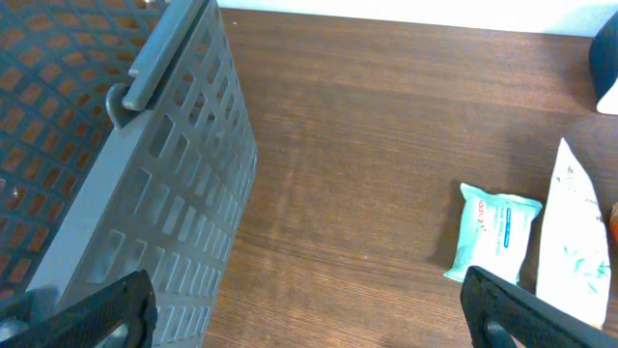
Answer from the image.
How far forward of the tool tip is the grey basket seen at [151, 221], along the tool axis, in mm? 90 mm
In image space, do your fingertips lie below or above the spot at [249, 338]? above
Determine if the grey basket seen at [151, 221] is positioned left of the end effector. yep
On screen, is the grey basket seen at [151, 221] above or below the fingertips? above
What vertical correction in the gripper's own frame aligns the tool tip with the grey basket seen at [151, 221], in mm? down: 39 mm
